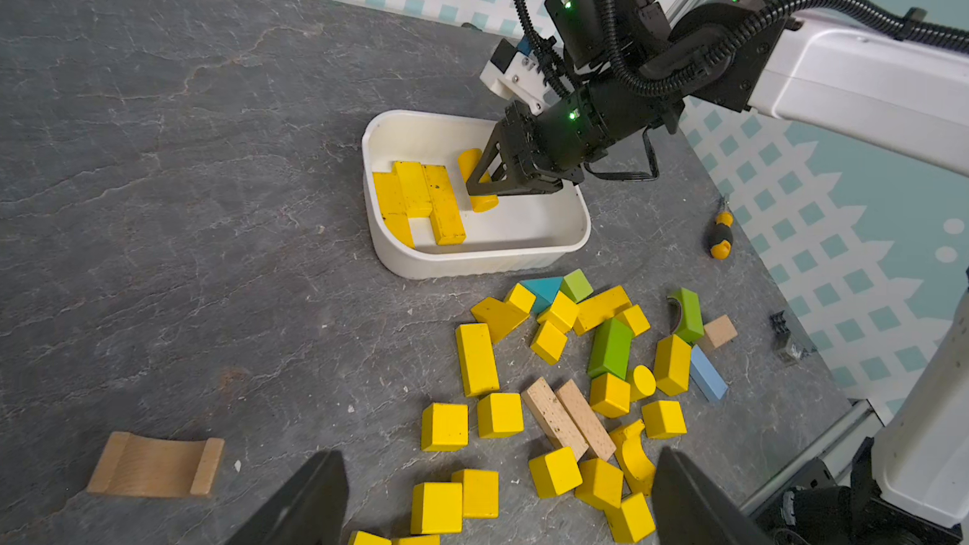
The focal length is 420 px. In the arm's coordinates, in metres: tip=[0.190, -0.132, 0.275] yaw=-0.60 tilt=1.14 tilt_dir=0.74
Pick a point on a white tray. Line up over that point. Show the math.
White tray: at (521, 235)
Spot straight below the gripper: (329, 529)
Offset right in the image ≈ 0.158 m
Offset up in the image ≈ 0.283 m
Image right, in the arm's axes = (cos(yaw), sin(yaw)) = (cos(-0.60), sin(-0.60)) = (0.825, -0.565)
Image up, in the arm's axes = (-sin(yaw), cos(yaw)) = (0.565, 0.825)
Move = offset right * image right + offset up * image up = 0.158 * (0.825, -0.565) + 0.283 * (0.565, 0.825) = (0.290, 0.144) m
Goal = tip + move = (0.190, -0.132) + (0.290, 0.144) = (0.480, 0.012) m
Length of the move = sqrt(0.290^2 + 0.144^2) = 0.324 m
Lined up to begin with (within 0.02 m)? 0.324 >= 0.02, so no
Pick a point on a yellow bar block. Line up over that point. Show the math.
Yellow bar block: at (410, 173)
Spot straight below the gripper: (329, 529)
Offset right in the image ≈ 0.014 m
Offset up in the image ≈ 0.305 m
Image right, in the arm's axes = (cos(yaw), sin(yaw)) = (cos(-0.60), sin(-0.60)) = (0.825, -0.565)
Image up, in the arm's axes = (-sin(yaw), cos(yaw)) = (0.565, 0.825)
Move = offset right * image right + offset up * image up = 0.014 * (0.825, -0.565) + 0.305 * (0.565, 0.825) = (0.184, 0.244) m
Goal = tip + move = (0.190, -0.132) + (0.184, 0.244) = (0.374, 0.112) m
Length of the move = sqrt(0.184^2 + 0.244^2) = 0.306 m
Lined up to begin with (within 0.02 m)? 0.306 >= 0.02, so no
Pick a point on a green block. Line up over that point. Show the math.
Green block: at (612, 336)
Spot straight below the gripper: (329, 529)
Offset right in the image ≈ 0.254 m
Offset up in the image ≈ 0.170 m
Image right, in the arm's axes = (cos(yaw), sin(yaw)) = (cos(-0.60), sin(-0.60)) = (0.825, -0.565)
Image up, in the arm's axes = (-sin(yaw), cos(yaw)) = (0.565, 0.825)
Move = offset right * image right + offset up * image up = 0.254 * (0.825, -0.565) + 0.170 * (0.565, 0.825) = (0.306, -0.003) m
Goal = tip + move = (0.190, -0.132) + (0.306, -0.003) = (0.496, -0.135) m
Length of the move = sqrt(0.306^2 + (-0.003)^2) = 0.306 m
Lined up to begin with (within 0.02 m)? 0.306 >= 0.02, so no
